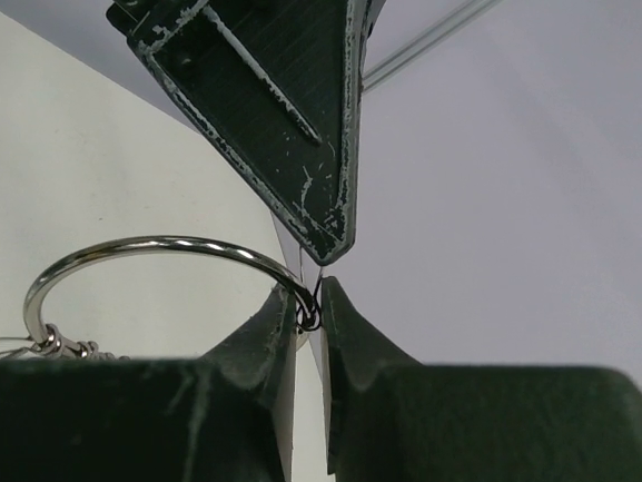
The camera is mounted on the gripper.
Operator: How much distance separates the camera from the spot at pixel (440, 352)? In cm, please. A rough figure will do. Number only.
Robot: 74
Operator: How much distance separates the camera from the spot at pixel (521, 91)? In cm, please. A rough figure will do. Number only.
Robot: 77
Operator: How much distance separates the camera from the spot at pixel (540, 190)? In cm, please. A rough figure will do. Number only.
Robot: 71
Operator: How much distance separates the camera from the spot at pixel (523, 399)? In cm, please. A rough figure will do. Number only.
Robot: 3
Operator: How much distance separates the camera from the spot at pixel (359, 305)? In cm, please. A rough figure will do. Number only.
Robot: 83
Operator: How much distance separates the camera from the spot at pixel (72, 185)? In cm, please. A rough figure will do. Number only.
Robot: 53
